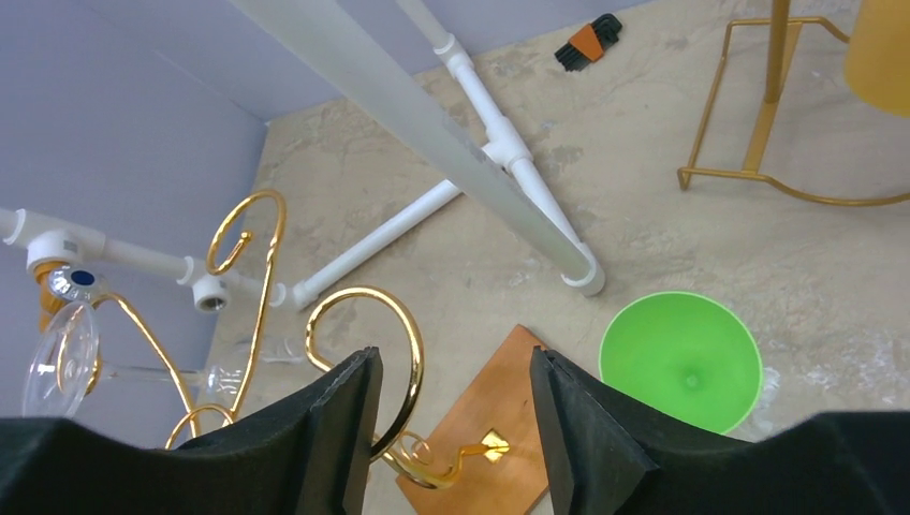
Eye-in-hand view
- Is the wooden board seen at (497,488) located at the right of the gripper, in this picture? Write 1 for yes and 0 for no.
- 1
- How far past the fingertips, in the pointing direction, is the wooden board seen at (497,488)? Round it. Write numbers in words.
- Six centimetres.
